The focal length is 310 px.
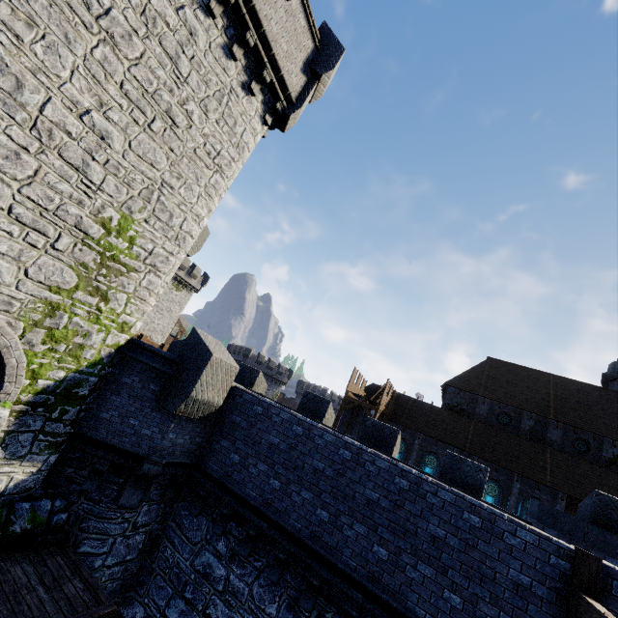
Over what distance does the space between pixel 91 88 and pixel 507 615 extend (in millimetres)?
13121

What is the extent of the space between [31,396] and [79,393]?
3.06ft

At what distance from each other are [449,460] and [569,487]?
22.6 metres

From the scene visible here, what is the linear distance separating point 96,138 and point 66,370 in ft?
17.0

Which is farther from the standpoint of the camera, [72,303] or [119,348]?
[119,348]

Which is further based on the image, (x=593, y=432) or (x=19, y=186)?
(x=593, y=432)

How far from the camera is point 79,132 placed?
20.7ft

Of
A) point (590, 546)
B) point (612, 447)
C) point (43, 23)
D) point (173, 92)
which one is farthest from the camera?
point (612, 447)

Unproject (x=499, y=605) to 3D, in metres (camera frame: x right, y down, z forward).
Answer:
(3.63, 5.65, 5.88)

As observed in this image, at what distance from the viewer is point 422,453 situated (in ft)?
96.1

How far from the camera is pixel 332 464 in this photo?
8.07 meters

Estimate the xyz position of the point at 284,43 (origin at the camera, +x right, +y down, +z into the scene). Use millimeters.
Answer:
(-786, -8464, 9867)

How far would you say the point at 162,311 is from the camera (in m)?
45.0

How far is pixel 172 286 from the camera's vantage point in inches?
1786

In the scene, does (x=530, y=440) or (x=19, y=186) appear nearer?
(x=19, y=186)

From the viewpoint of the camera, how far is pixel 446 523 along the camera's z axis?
6703mm

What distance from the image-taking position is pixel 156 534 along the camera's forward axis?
9492 mm

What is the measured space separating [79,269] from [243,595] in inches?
353

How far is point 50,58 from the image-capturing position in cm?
571

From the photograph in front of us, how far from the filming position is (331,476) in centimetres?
796

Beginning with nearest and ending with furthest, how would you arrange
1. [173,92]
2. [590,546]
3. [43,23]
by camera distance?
1. [43,23]
2. [173,92]
3. [590,546]

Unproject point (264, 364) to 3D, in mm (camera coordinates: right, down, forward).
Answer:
(-8632, 10675, 59406)

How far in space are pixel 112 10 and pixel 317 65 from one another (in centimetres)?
700
